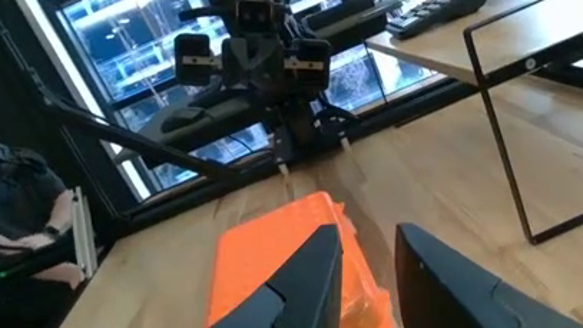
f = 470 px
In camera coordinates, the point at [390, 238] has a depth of 459 millimeters.
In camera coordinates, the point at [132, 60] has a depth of 3414 millimeters.
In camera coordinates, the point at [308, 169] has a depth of 733 millimeters.
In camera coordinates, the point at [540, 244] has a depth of 358 millimeters.
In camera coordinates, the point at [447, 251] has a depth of 86 millimeters.
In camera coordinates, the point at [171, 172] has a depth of 845 millimeters.
